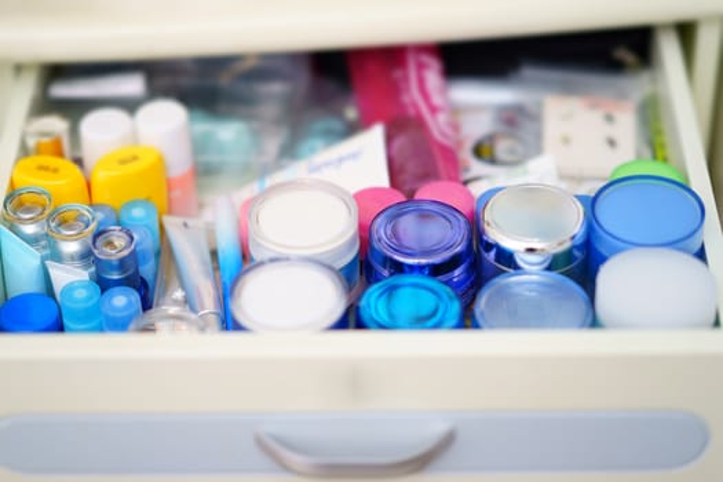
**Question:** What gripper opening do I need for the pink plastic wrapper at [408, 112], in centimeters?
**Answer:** Around 6.0 cm.

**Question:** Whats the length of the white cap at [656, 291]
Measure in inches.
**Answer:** Around 2.6 in.

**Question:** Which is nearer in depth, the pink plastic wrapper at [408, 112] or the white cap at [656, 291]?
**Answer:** The white cap.

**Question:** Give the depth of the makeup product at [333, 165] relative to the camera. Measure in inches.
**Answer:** Around 43.5 in.

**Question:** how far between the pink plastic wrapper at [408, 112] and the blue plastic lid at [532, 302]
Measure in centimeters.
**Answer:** Around 25.1 cm.

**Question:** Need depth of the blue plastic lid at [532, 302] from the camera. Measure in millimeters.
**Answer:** Around 976 mm.

